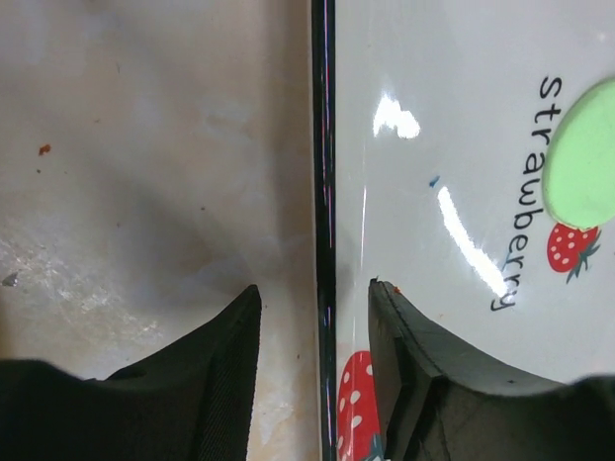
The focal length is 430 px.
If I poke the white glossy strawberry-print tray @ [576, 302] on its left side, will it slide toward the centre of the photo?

no

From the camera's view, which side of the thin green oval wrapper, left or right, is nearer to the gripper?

left

